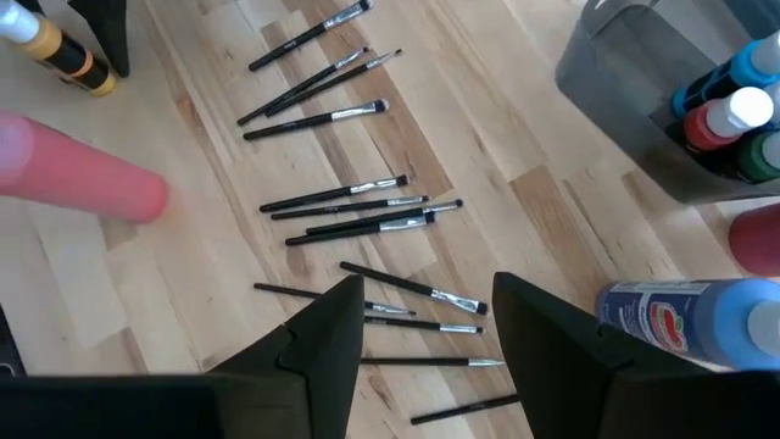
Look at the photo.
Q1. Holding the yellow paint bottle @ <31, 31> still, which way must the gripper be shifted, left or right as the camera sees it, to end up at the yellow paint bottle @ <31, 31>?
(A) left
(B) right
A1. A

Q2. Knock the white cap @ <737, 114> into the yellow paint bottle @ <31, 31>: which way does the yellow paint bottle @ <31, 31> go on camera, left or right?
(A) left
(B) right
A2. A

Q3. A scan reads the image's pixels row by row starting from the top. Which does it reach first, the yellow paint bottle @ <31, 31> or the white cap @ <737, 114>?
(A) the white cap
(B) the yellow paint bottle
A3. B

